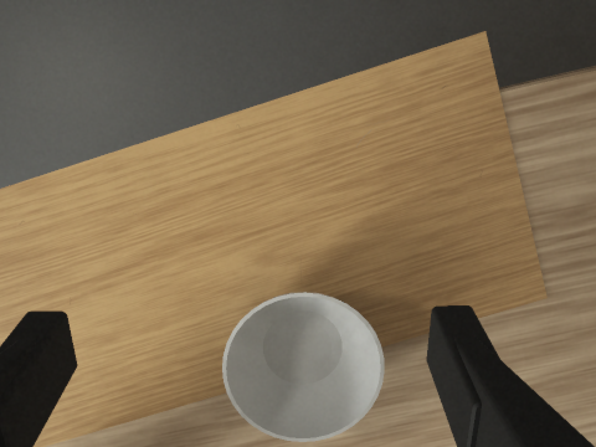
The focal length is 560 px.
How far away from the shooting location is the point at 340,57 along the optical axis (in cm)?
103.7

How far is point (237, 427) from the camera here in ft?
1.567

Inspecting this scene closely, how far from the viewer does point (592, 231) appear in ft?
1.452

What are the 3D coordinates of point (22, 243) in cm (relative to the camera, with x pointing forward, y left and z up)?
(44.0, 21.6, -1.6)

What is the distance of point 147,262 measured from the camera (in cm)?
44.4

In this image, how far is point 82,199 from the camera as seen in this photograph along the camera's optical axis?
432mm

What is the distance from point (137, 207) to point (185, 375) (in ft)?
0.477

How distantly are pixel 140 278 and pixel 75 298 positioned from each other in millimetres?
56

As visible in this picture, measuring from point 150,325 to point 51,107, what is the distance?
75.2 centimetres

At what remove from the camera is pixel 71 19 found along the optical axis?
1.019m

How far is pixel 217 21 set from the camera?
1.022m

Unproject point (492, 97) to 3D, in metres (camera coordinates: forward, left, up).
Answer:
(0.418, -0.145, 0.094)

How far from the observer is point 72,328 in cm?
45.6

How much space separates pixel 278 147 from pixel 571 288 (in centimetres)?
26.3
